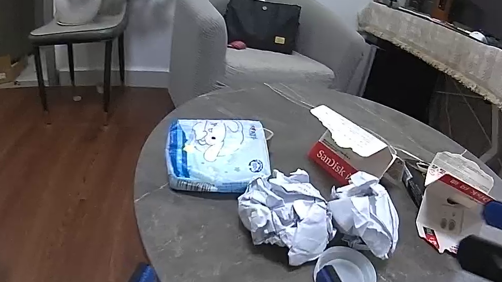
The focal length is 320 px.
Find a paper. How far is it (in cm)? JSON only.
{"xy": [284, 210], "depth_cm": 18.9}
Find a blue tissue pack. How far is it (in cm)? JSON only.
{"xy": [209, 154], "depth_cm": 23.8}
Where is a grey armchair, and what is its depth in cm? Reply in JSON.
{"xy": [330, 52], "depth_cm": 118.6}
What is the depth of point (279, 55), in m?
1.234
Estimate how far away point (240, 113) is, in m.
0.356
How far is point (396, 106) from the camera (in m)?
1.578
